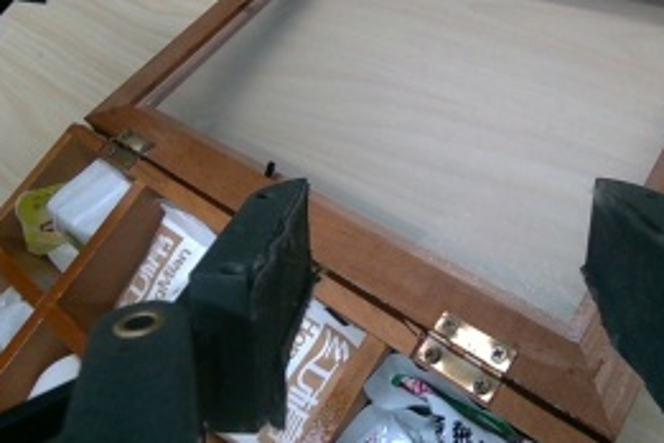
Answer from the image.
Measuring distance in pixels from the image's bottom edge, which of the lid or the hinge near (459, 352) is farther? the lid
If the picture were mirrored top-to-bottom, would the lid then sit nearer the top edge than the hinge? no
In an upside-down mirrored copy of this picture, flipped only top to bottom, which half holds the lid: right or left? right
